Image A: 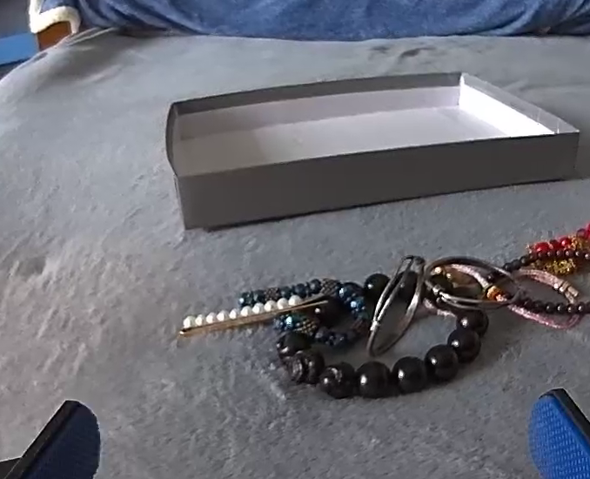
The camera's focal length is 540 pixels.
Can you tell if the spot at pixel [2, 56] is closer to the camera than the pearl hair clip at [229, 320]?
No
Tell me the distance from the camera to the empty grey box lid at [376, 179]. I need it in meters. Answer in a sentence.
Along the camera's viewing axis, the empty grey box lid at [376, 179] is 0.335 m out.
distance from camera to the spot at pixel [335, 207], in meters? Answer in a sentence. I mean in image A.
The z-distance from the camera to the spot at pixel [335, 207] is 0.340 m.
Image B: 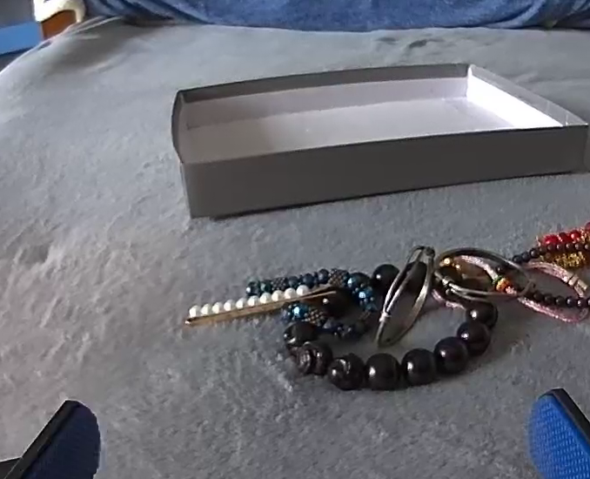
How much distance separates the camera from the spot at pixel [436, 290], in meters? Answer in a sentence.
The spot at pixel [436, 290] appears at a camera distance of 0.249 m.
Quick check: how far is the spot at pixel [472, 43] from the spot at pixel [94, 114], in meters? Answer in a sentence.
The distance from the spot at pixel [472, 43] to the spot at pixel [94, 114] is 0.623 m.
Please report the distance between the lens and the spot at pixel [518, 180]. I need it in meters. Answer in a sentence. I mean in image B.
Along the camera's viewing axis, the spot at pixel [518, 180] is 0.359 m out.
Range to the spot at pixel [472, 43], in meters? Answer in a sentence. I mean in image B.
From where the picture was taken, the spot at pixel [472, 43] is about 0.833 m away.
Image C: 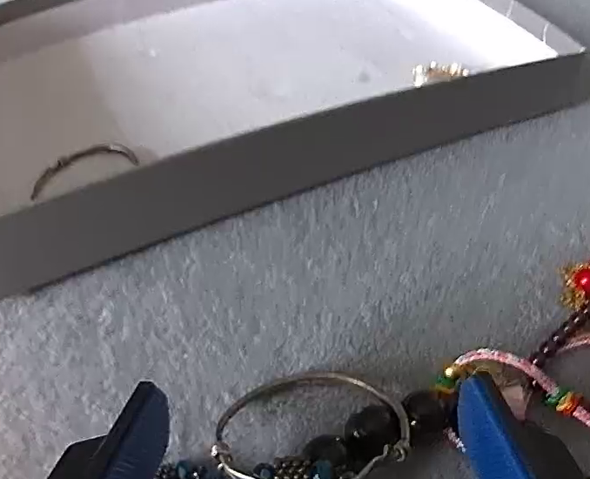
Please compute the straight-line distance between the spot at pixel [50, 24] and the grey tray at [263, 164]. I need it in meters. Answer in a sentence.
As the crow flies, the spot at pixel [50, 24] to the grey tray at [263, 164] is 0.194 m.
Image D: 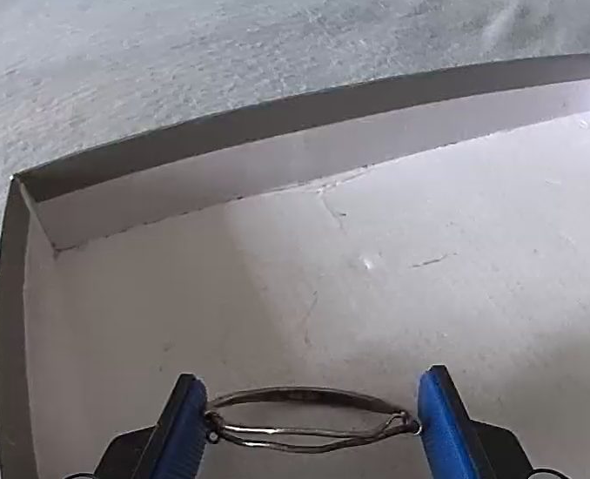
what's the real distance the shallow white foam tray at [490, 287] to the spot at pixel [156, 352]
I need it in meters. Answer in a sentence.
The straight-line distance between the shallow white foam tray at [490, 287] and the spot at pixel [156, 352] is 0.108 m.
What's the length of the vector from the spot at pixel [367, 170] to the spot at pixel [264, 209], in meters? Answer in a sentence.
The spot at pixel [264, 209] lies at a distance from the spot at pixel [367, 170] of about 0.046 m.
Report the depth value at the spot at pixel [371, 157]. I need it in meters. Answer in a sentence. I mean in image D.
From the lens, the spot at pixel [371, 157] is about 0.211 m away.
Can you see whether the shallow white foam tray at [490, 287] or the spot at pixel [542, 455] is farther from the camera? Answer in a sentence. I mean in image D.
Of the shallow white foam tray at [490, 287] and the spot at pixel [542, 455], the more remote from the camera is the shallow white foam tray at [490, 287].
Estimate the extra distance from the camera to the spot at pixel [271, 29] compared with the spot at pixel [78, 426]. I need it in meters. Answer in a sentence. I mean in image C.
The depth of the spot at pixel [271, 29] minus the depth of the spot at pixel [78, 426] comes out to 0.160 m.
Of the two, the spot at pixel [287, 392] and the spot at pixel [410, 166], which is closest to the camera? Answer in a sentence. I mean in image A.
Of the spot at pixel [287, 392] and the spot at pixel [410, 166], the camera is closer to the spot at pixel [287, 392].
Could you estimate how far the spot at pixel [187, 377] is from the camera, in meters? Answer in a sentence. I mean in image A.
The spot at pixel [187, 377] appears at a camera distance of 0.217 m.
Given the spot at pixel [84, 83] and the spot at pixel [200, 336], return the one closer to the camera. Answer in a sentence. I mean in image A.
Depth-wise, of the spot at pixel [84, 83] and the spot at pixel [200, 336], the nearer is the spot at pixel [200, 336].
